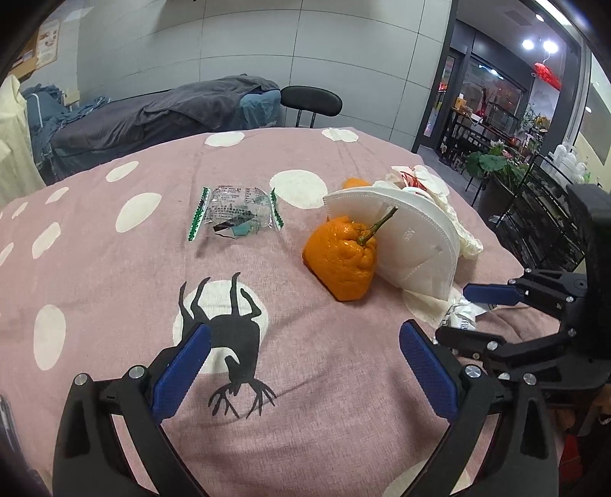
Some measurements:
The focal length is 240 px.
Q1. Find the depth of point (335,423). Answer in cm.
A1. 10.7

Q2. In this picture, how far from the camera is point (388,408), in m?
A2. 0.113

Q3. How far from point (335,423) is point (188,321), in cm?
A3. 11.3

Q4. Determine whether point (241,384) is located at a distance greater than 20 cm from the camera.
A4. no

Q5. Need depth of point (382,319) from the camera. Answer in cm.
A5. 17.9

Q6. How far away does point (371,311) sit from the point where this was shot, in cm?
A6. 18.5

